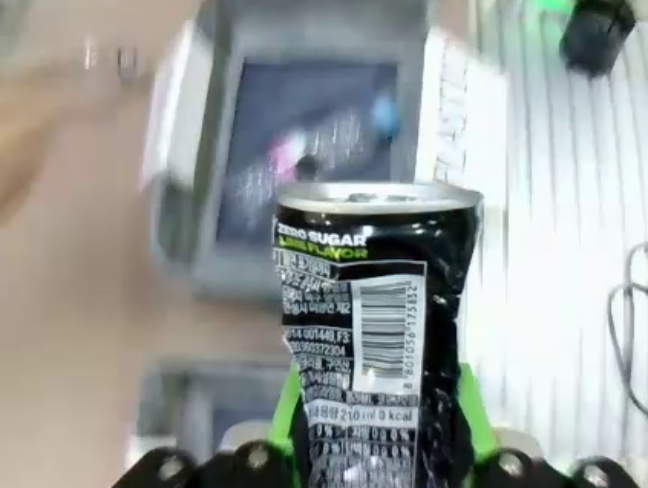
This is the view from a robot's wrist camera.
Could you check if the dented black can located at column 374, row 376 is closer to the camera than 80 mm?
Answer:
no
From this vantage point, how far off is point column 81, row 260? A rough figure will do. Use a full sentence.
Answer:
The range from the camera to point column 81, row 260 is 55 cm.
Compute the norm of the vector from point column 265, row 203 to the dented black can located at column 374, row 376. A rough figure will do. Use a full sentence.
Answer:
The distance from point column 265, row 203 to the dented black can located at column 374, row 376 is 41 cm.
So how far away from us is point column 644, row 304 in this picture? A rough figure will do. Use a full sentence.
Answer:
From the lens, point column 644, row 304 is about 57 cm away.
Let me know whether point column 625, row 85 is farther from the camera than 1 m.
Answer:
no
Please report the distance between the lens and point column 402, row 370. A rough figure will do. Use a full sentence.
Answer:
From where the picture was taken, point column 402, row 370 is about 13 cm away.
